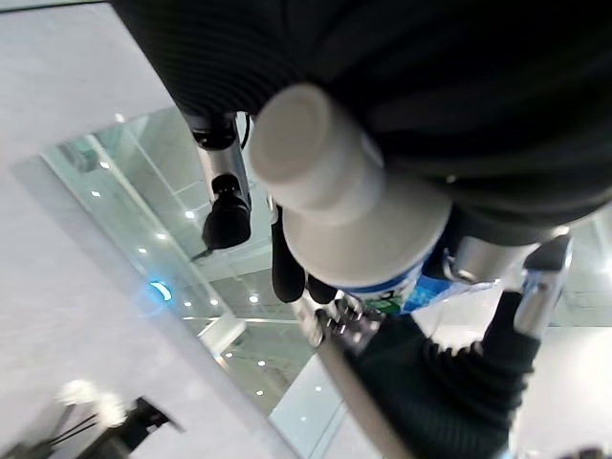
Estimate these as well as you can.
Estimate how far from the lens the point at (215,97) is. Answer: About 0.077 m.
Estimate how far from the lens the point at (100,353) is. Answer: About 0.465 m.
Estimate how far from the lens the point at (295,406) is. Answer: About 0.680 m.
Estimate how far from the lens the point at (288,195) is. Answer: About 0.064 m.
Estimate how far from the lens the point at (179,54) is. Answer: About 0.065 m.
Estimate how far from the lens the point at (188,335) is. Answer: About 0.559 m.
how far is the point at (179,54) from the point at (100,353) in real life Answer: About 0.540 m.
